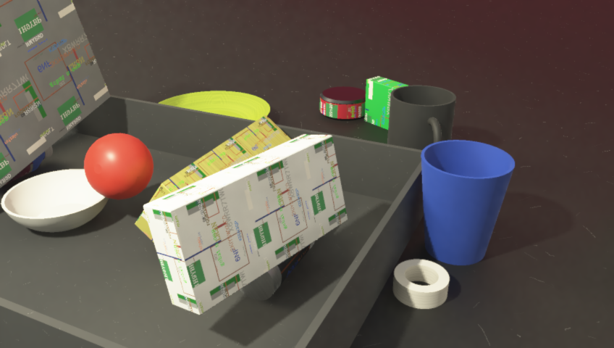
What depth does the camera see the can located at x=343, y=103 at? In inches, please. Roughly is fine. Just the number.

36

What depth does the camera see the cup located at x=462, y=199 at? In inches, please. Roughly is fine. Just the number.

21

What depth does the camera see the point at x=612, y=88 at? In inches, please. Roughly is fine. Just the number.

43

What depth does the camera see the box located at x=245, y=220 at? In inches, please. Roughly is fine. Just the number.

18

